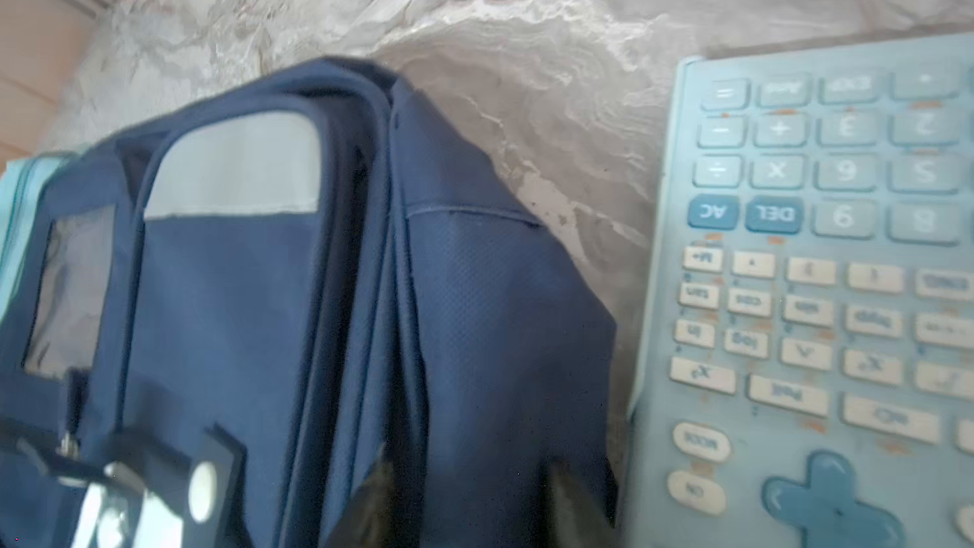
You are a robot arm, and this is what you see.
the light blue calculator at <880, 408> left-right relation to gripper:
Right
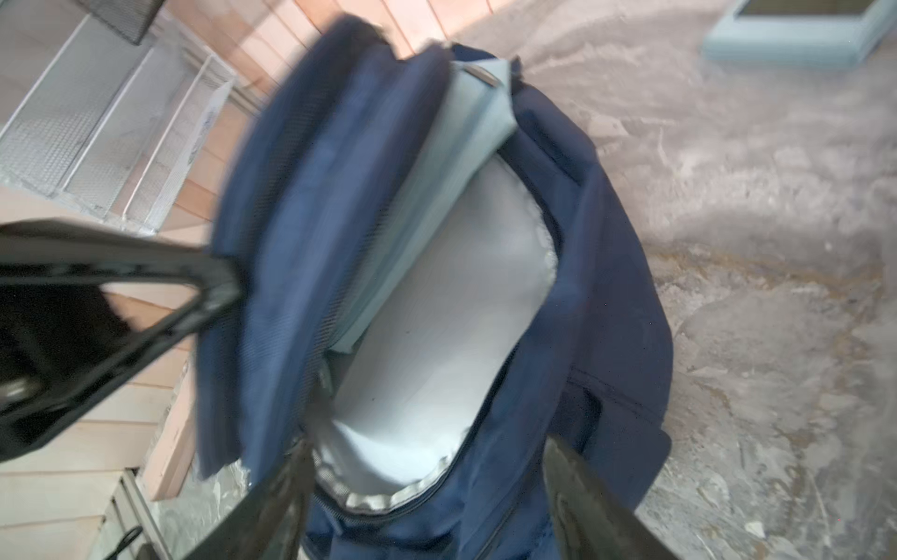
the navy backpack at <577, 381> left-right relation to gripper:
Right
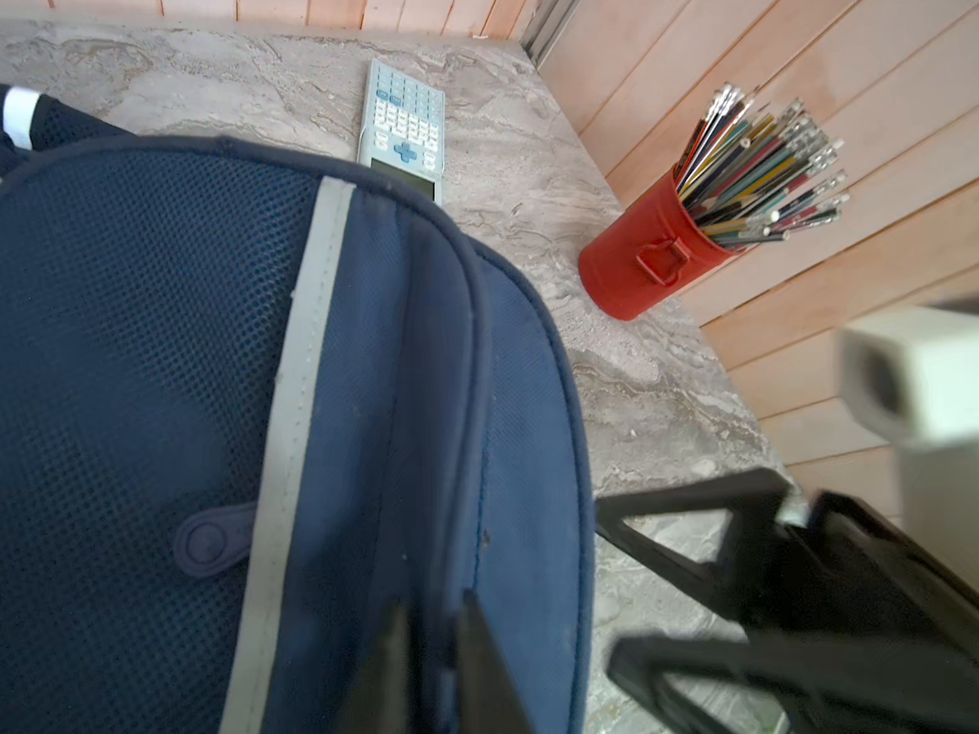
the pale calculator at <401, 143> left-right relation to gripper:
Left
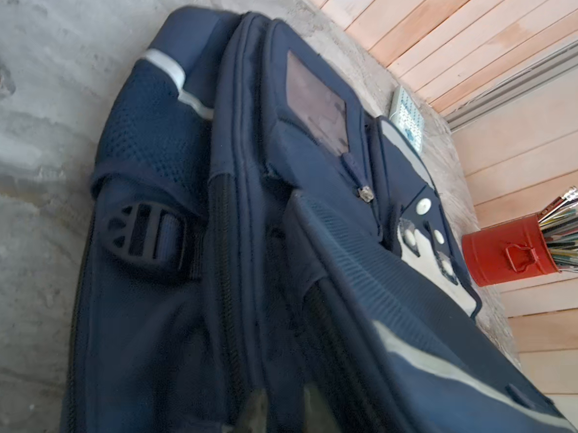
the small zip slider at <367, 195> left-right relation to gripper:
Right
